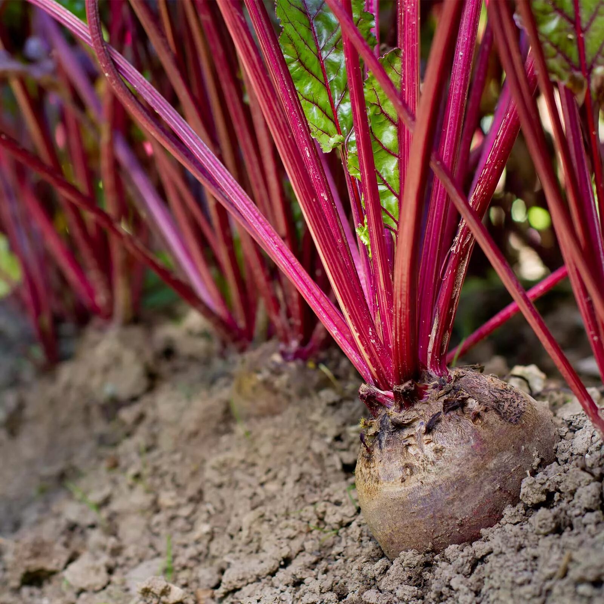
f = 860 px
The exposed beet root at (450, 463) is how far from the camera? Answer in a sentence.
I'd estimate 33.4 cm.
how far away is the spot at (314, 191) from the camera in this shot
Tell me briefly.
Looks like 36.2 cm.
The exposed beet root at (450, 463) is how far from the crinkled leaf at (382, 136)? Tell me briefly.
About 13.7 cm, straight-line.
